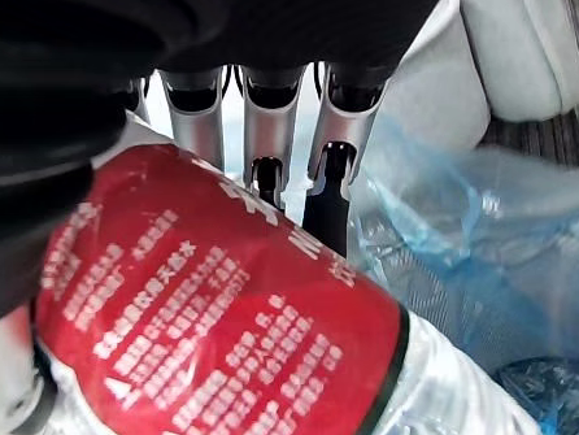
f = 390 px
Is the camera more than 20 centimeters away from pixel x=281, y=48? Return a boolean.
False
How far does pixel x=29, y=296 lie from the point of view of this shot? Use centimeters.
6.3 centimeters.
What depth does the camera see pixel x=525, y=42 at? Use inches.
11.4 inches.
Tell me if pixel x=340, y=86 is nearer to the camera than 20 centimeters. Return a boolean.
True
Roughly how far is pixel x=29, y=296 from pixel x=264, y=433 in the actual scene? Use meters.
0.048 meters.
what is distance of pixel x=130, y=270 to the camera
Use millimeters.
75 millimeters.
